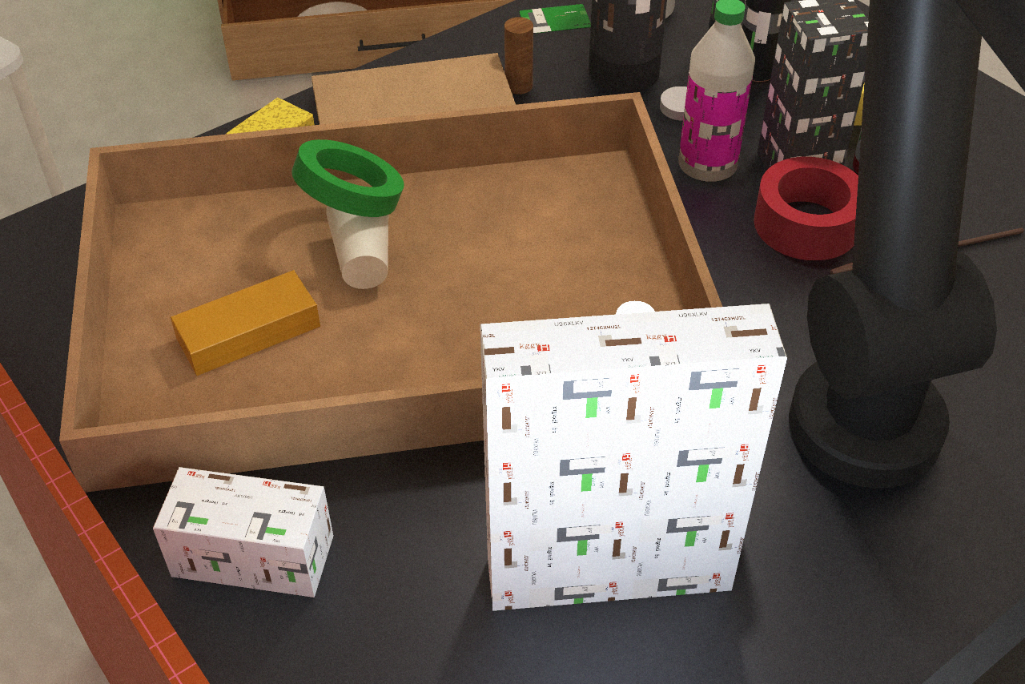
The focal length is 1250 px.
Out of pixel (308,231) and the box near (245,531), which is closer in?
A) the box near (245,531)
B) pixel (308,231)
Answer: A) the box near (245,531)
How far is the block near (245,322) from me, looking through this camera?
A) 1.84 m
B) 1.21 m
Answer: B) 1.21 m
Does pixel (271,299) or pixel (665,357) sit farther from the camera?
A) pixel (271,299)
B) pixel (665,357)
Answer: A) pixel (271,299)
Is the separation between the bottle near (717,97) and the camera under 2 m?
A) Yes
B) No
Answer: A) Yes
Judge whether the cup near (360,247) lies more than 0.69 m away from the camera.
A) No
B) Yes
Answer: B) Yes
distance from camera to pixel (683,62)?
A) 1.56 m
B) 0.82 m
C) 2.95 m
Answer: A) 1.56 m
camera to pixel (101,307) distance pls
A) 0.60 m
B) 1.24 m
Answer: B) 1.24 m
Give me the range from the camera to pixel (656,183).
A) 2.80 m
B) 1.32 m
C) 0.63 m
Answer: B) 1.32 m
